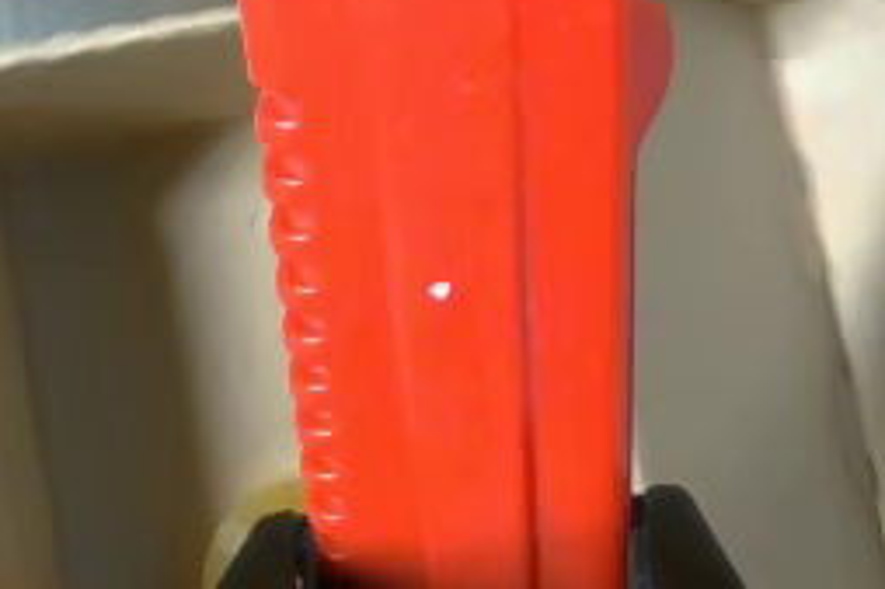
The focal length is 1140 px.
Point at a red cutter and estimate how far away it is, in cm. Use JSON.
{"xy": [430, 81], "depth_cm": 6.8}
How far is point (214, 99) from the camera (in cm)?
29.3
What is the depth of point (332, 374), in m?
0.08
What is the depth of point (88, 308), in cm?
30.7
